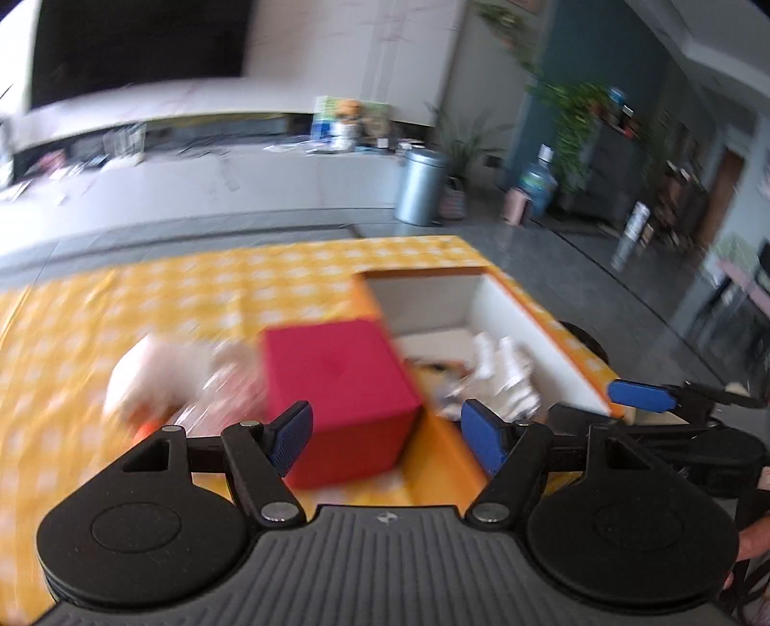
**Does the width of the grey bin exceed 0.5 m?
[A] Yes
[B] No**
B

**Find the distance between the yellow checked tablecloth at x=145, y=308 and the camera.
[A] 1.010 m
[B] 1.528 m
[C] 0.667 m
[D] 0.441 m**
D

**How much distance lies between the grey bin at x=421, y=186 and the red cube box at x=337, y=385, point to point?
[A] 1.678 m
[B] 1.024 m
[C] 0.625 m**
A

